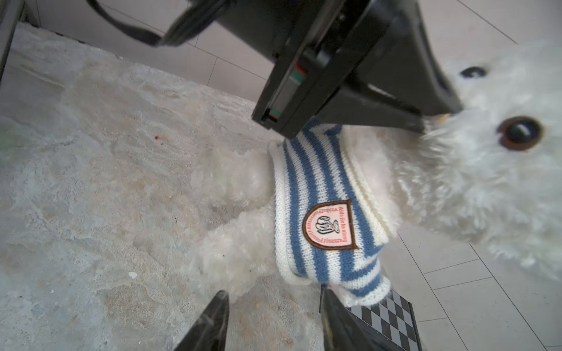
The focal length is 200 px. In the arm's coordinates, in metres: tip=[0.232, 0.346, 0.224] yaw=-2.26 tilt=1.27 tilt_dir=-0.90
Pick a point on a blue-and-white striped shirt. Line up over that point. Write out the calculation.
Blue-and-white striped shirt: pixel (319, 197)
Where the gripper would land: (166, 349)
Error right in the picture ≈ 0.030 m
Error up in the picture ≈ 0.061 m
Picture right, in the arm's axes = (cos(yaw), sin(yaw)) = (cos(-2.26), sin(-2.26)) = (-0.636, -0.772)
Picture up, in the arm's axes = (-sin(yaw), cos(yaw)) = (0.772, -0.636)
Move = error right · picture right + error up · picture up = 0.030 · (-0.636, -0.772) + 0.061 · (0.772, -0.636) = (0.028, -0.062) m
New position = tip + move = (0.232, 0.346) + (0.028, -0.062) = (0.260, 0.284) m
Distance to move = √(0.028² + (-0.062)²) = 0.068 m
Lined up before moving (within 0.02 m)? 0.068 ≥ 0.02, so no
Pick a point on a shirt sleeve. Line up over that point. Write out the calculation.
Shirt sleeve: pixel (365, 285)
Where the gripper would land: (166, 349)
Error right in the picture ≈ 0.074 m
Error up in the picture ≈ 0.018 m
Picture right, in the arm's axes = (cos(yaw), sin(yaw)) = (cos(-2.26), sin(-2.26)) = (-0.636, -0.772)
Picture up, in the arm's axes = (-sin(yaw), cos(yaw)) = (0.772, -0.636)
Move = error right · picture right + error up · picture up = 0.074 · (-0.636, -0.772) + 0.018 · (0.772, -0.636) = (-0.033, -0.069) m
New position = tip + move = (0.232, 0.346) + (-0.033, -0.069) = (0.199, 0.277) m
Distance to move = √((-0.033)² + (-0.069)²) = 0.076 m
Lined up before moving (within 0.02 m)? 0.076 ≥ 0.02, so no
